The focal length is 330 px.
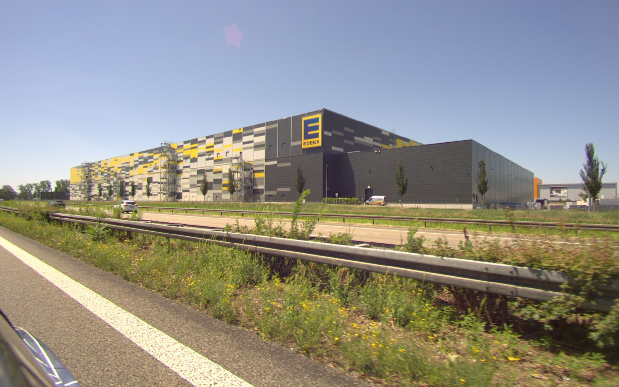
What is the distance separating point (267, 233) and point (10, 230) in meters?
11.9

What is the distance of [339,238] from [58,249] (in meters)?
9.70

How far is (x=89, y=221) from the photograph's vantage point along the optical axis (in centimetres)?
1214

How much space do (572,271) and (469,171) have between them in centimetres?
8170

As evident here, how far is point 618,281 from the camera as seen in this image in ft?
9.05

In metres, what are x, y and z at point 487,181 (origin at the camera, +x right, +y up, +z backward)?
(29.14, 1.91, -54.00)

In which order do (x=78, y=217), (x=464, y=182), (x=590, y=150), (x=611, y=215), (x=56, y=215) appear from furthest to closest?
(x=464, y=182)
(x=590, y=150)
(x=611, y=215)
(x=56, y=215)
(x=78, y=217)

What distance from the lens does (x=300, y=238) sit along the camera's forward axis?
1328 cm

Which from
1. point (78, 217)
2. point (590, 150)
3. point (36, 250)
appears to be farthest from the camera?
point (590, 150)

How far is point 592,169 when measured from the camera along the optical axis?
44.6 metres

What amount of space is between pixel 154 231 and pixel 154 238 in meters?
4.03

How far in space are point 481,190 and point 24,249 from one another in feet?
190

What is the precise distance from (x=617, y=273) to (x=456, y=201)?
270 feet

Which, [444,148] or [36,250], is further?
[444,148]

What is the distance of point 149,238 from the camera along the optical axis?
37.8 feet

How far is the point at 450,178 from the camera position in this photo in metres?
79.2

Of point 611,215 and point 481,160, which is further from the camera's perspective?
point 481,160

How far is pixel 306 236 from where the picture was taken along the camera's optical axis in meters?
14.3

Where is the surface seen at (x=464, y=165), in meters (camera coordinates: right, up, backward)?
(36.39, 6.44, -77.20)

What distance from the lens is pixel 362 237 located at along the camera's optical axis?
577 inches

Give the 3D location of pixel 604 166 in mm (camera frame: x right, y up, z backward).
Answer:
(40104, 3570, -44937)

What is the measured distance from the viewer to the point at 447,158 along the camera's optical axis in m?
79.7

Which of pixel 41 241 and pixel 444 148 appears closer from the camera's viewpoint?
pixel 41 241
